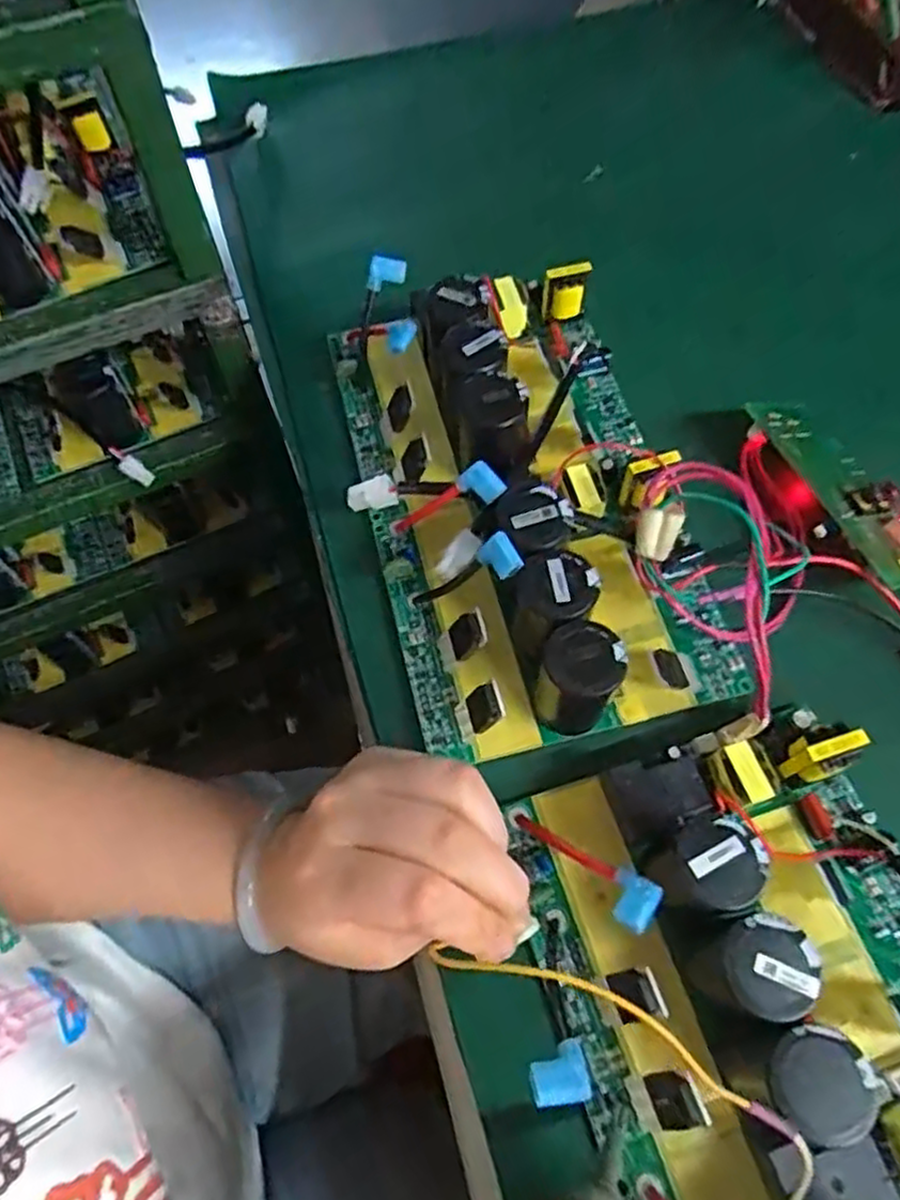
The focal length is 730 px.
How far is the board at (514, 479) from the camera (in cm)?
32.5
